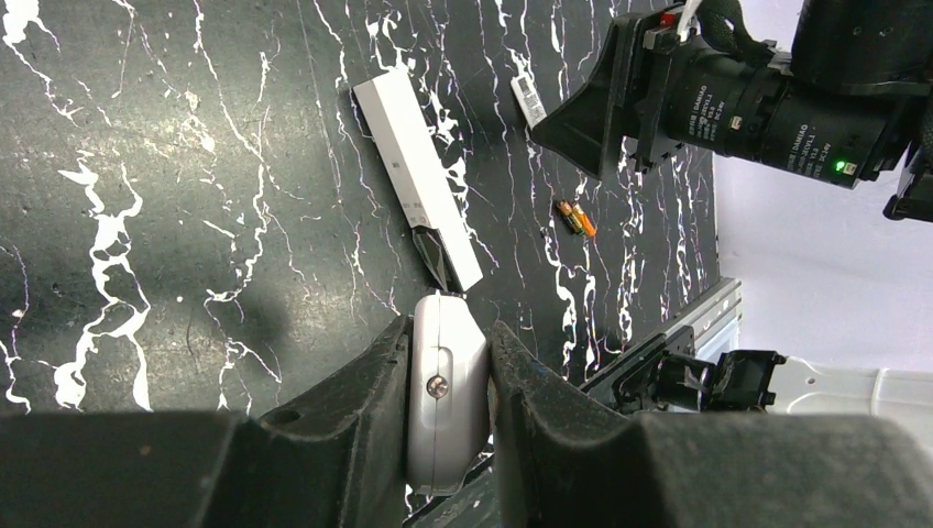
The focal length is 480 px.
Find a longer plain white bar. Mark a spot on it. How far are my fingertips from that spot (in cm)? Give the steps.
Where the fingertips would meet: pixel (450, 325), depth ~ 14.9 cm
Longer plain white bar: pixel (418, 182), depth ~ 30.4 cm
Ahead = object depth - fingertip depth = 30.4 - 14.9 = 15.5 cm
Right of the fingertips ~ -2.3 cm
Down from the fingertips ~ -7.3 cm
Distance = sqrt(ahead**2 + right**2 + down**2) = sqrt(15.5**2 + (-2.3)**2 + (-7.3)**2) = 17.3 cm
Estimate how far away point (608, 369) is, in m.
0.532
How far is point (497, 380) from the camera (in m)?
0.103
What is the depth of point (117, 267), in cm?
22.4
